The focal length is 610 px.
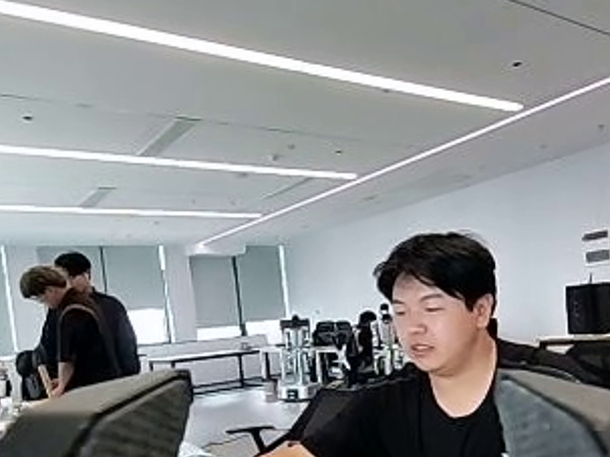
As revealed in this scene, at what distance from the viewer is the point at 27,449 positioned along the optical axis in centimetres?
6.4

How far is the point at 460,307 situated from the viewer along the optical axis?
0.940 m

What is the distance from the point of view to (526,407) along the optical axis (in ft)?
0.266

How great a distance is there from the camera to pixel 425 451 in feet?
3.235

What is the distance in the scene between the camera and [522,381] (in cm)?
8.6
